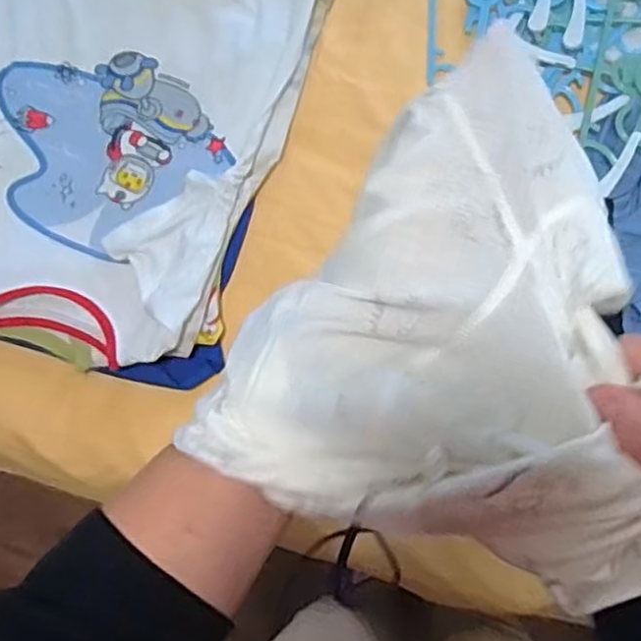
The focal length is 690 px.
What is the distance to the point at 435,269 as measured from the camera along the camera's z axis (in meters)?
0.305

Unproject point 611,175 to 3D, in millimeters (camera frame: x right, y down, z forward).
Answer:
(328, -164, 741)

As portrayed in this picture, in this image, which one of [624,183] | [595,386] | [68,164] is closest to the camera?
[595,386]

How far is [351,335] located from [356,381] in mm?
21

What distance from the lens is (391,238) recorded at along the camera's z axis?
1.020 ft

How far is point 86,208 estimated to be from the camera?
2.709 ft

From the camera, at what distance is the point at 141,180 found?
0.818 metres

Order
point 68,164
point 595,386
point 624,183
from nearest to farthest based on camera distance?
point 595,386 → point 624,183 → point 68,164

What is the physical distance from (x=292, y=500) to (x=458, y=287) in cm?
11.8

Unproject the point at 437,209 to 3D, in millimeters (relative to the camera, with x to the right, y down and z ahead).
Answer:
(54, -51, 309)

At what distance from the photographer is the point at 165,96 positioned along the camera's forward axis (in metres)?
0.831

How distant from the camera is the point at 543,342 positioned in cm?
29.7

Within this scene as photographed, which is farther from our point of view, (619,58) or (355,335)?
(619,58)

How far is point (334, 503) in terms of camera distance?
1.022 feet

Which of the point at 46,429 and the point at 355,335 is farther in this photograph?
the point at 46,429

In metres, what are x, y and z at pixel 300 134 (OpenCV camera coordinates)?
(-0.022, -0.225, 0.818)

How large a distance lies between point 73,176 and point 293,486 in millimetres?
636

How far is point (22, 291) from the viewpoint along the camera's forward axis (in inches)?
30.86

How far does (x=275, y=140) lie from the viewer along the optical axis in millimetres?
812

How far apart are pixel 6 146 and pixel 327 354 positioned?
0.673m

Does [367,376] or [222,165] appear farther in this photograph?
[222,165]

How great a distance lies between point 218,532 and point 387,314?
125 millimetres

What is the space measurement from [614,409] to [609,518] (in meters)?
0.047
